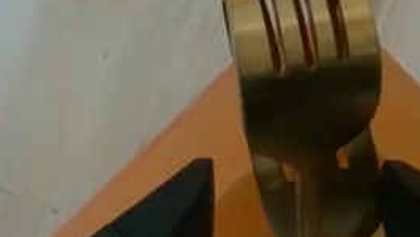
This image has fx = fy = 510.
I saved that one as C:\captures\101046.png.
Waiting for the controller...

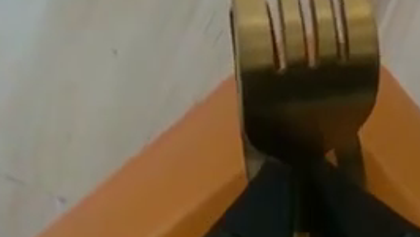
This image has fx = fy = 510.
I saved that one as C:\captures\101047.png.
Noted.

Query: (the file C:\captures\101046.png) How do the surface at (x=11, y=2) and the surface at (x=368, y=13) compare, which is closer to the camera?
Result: surface at (x=368, y=13)
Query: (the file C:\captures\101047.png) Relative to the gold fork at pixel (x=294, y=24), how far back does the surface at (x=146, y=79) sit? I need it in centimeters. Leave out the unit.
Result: 9.3
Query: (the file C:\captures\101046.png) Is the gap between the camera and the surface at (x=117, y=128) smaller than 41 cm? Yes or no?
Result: yes
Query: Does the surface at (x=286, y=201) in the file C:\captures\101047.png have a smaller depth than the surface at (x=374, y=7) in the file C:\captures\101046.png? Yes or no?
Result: yes
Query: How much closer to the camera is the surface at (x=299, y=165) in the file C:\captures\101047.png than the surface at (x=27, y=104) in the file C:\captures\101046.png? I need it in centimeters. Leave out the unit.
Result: 8.6
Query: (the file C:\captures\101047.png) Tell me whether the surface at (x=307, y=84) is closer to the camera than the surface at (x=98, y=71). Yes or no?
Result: yes
